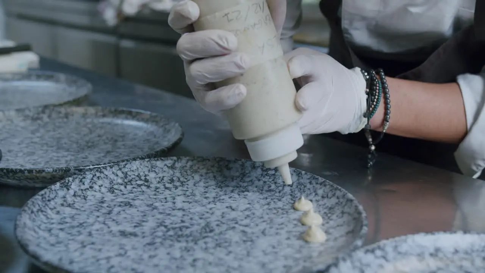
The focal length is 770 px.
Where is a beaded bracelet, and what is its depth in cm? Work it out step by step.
Position in the image: (373, 106)
Edge pixels: (370, 167), (377, 69)
Apparent size = sqrt((377 - 370)^2 + (167 - 69)^2) = 98 px
Physical size: about 10.2 cm
Distance from the camera = focal length * physical size / apparent size = 770 * 10.2 / 98 = 80.1 cm
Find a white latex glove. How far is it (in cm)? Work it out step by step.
Position in the image: (327, 93)
Edge pixels: (297, 49), (354, 131)
Apparent size = sqrt((354 - 297)^2 + (131 - 49)^2) = 100 px
Physical size: about 10.1 cm
Distance from the camera = focal length * physical size / apparent size = 770 * 10.1 / 100 = 77.8 cm
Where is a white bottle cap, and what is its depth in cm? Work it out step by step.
Position in the image: (276, 145)
Edge pixels: (249, 154), (302, 136)
Apparent size = sqrt((302 - 249)^2 + (154 - 136)^2) = 56 px
Physical size: about 4.7 cm
Distance from the camera = focal length * physical size / apparent size = 770 * 4.7 / 56 = 64.6 cm
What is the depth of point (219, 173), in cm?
72.4
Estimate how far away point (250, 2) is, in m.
0.633
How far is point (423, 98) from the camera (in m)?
0.838
